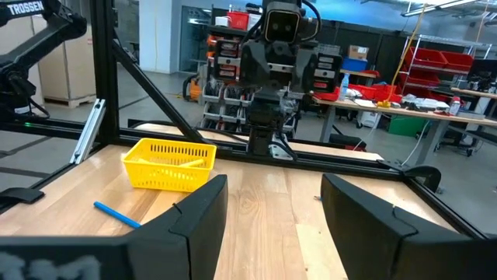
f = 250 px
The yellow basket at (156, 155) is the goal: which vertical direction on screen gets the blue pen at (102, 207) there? up
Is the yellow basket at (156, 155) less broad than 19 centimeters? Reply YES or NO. YES
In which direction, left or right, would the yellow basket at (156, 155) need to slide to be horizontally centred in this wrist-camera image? right
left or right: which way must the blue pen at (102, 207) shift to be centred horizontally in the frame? right
